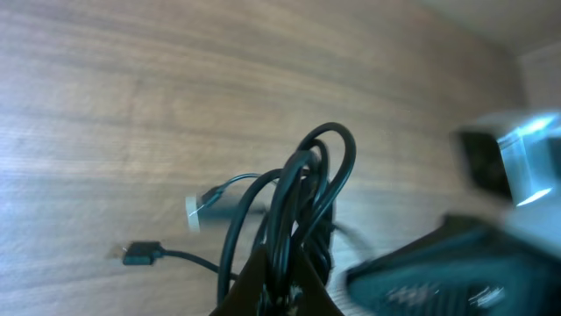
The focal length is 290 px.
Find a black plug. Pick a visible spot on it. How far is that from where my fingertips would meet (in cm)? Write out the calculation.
Where the fingertips would meet: pixel (278, 259), depth ≈ 9.5 cm
Black plug: pixel (145, 251), depth ≈ 25.0 cm
Ahead = object depth - fingertip depth = 25.0 - 9.5 = 15.5 cm
Right of the fingertips ≈ -11.9 cm
Down from the fingertips ≈ 4.8 cm
Straight-line distance = sqrt(ahead^2 + right^2 + down^2) = sqrt(15.5^2 + (-11.9)^2 + 4.8^2) = 20.1 cm
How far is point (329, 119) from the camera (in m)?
0.391
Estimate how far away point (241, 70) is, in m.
0.336
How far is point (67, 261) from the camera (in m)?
0.223
